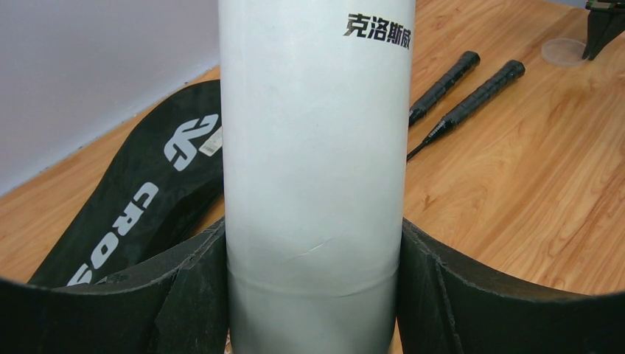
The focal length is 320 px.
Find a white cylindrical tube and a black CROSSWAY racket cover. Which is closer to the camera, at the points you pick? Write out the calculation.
White cylindrical tube: at (318, 54), depth ≈ 7.9 cm
Black CROSSWAY racket cover: at (159, 188), depth ≈ 44.8 cm
Depths: 7.9 < 44.8
Answer: white cylindrical tube
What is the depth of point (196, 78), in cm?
63.5
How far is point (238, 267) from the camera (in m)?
0.098
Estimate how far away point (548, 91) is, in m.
0.455
